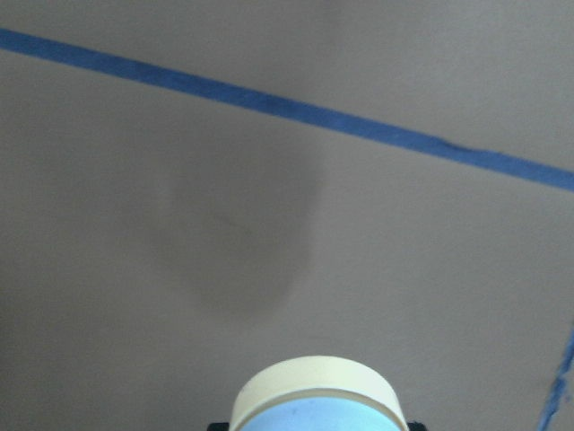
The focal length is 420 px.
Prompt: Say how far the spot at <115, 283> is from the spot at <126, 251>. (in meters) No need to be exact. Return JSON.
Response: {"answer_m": 0.02}

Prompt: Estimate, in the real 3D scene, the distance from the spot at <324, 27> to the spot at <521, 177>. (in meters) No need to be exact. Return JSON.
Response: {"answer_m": 0.14}

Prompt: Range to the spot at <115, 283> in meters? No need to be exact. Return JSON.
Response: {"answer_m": 0.23}

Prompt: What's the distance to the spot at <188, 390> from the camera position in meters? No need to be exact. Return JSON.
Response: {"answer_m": 0.24}

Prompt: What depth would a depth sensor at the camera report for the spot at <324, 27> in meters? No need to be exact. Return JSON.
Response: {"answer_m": 0.22}

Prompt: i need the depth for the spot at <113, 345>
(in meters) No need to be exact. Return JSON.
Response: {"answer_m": 0.24}

